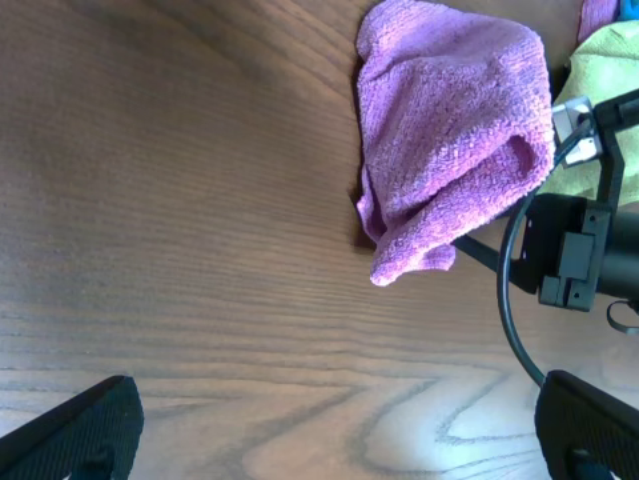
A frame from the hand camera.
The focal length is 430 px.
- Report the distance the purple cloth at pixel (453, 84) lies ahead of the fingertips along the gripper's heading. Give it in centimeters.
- ~18.2 centimeters
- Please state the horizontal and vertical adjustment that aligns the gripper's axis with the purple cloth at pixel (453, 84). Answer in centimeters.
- Right: 6.8 centimeters and up: 4.5 centimeters
